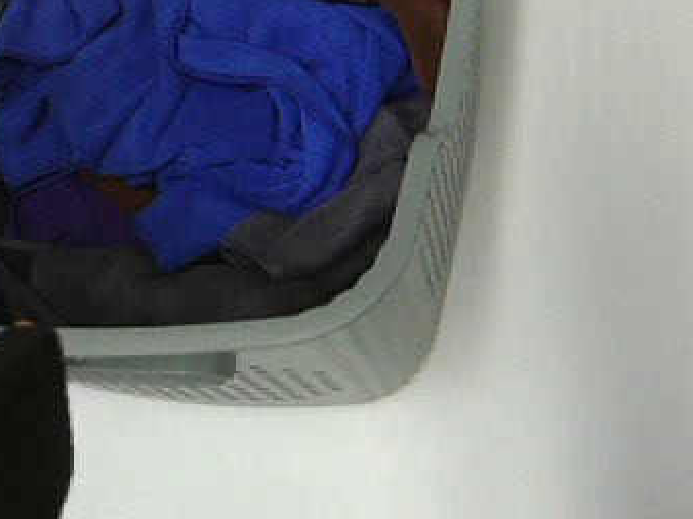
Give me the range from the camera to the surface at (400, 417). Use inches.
~20.1 in
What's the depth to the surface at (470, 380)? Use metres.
~0.511 m
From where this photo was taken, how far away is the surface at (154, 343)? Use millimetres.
~339 mm
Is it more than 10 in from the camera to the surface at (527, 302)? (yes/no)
yes
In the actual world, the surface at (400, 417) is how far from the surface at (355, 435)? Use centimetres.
~2.4 cm
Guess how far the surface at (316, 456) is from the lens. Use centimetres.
~51.3 cm
